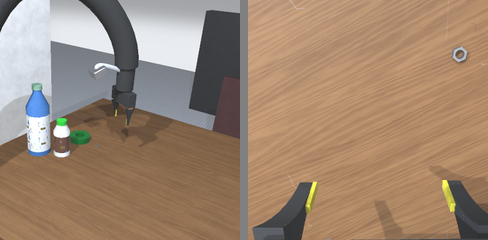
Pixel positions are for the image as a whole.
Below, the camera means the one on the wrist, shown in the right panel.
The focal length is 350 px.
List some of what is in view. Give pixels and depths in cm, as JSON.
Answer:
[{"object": "nut", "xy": [463, 54], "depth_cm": 26.4}]

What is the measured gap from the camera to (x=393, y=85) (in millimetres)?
275

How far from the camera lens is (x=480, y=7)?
0.841ft

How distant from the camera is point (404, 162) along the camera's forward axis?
0.297 meters

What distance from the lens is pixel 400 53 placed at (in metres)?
0.267

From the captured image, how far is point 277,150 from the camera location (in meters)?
0.292

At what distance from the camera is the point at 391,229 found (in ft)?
1.047

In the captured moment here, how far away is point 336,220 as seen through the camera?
316 millimetres
